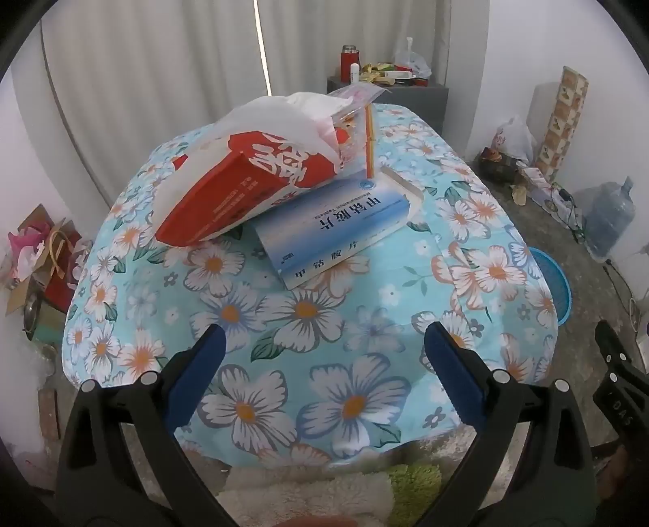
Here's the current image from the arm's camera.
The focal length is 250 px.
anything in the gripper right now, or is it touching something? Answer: The gripper is open and doesn't appear to be holding anything.
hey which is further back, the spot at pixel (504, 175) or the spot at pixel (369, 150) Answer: spot at pixel (504, 175)
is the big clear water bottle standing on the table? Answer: No, it's on the floor.
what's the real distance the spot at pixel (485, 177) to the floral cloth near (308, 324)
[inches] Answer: 52.3
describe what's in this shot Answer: A table with a blue floral cover holds a red and white package and a blue and white pack with Chinese text, with curtains behind and assorted items around the room.
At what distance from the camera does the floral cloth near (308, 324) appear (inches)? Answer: 7.4
